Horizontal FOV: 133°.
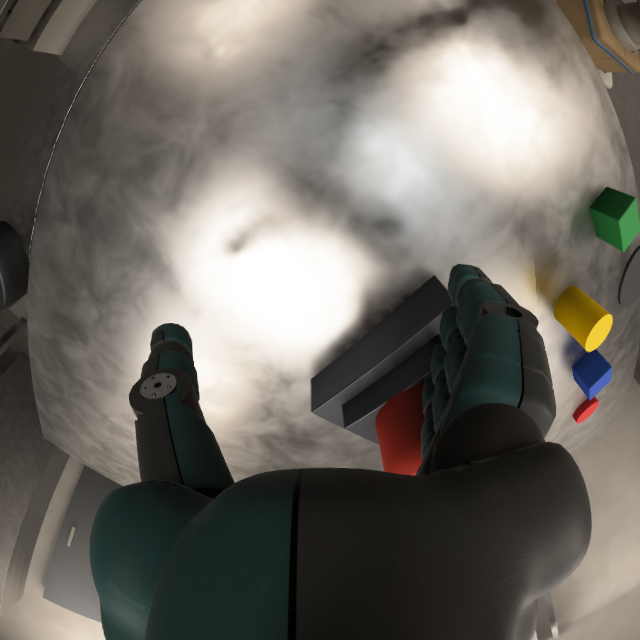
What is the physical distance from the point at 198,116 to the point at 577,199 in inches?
15.26

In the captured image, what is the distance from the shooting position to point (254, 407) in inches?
13.63

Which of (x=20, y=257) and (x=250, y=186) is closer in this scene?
(x=250, y=186)

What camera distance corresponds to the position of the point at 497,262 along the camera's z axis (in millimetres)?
240

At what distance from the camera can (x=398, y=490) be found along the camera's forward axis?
0.099 feet

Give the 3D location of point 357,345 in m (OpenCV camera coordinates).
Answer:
(0.039, 0.026, 0.281)

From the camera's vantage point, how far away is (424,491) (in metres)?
0.031

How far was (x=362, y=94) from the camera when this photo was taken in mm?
159

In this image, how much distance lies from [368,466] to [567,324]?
1.323ft

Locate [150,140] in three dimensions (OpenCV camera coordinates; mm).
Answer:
(-142, -150, 166)

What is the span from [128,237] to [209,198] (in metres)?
0.095

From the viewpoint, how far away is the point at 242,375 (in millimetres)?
312

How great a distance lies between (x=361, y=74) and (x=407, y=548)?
247mm

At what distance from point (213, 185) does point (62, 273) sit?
22.7cm

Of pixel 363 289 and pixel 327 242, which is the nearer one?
pixel 327 242

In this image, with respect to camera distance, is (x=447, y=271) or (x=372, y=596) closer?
(x=372, y=596)

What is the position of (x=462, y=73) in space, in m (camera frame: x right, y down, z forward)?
(0.117, -0.203, 0.141)

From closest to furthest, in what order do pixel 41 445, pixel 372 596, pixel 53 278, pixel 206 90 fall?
1. pixel 372 596
2. pixel 206 90
3. pixel 53 278
4. pixel 41 445

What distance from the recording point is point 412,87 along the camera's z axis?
0.154 meters

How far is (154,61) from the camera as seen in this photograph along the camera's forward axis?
125 mm

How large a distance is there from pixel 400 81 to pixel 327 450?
478 millimetres

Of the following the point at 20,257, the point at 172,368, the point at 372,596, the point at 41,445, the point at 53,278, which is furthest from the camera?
the point at 41,445

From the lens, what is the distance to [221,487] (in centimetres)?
7.3
